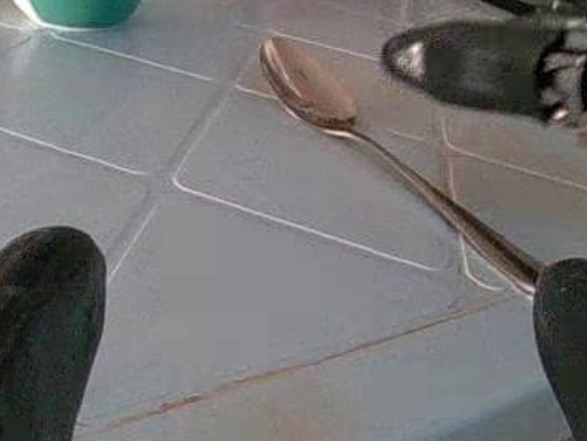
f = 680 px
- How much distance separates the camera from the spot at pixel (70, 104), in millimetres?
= 272
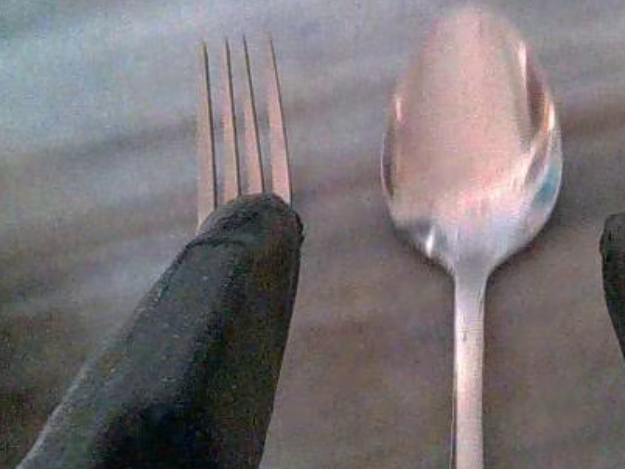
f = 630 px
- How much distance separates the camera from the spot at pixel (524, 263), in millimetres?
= 115
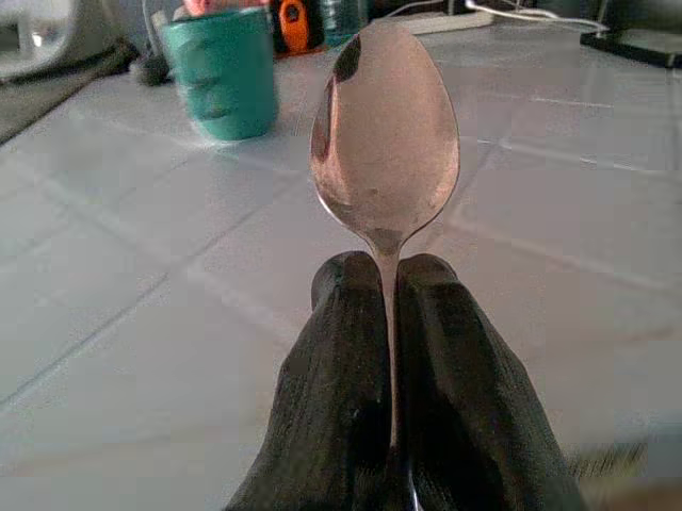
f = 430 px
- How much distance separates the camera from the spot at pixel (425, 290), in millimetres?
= 76
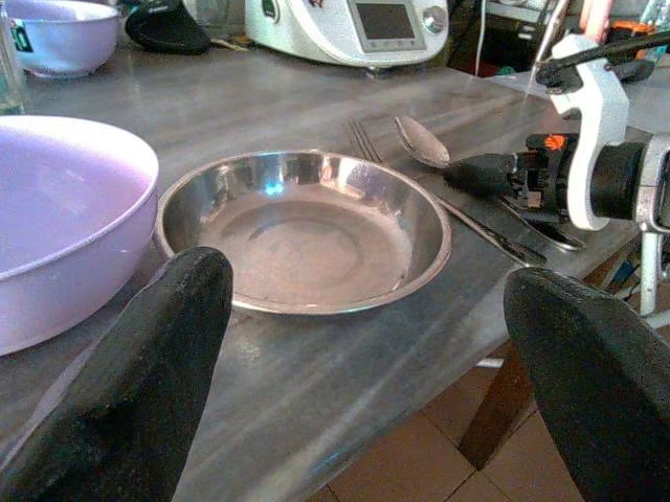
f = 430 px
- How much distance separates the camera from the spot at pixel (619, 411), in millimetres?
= 64
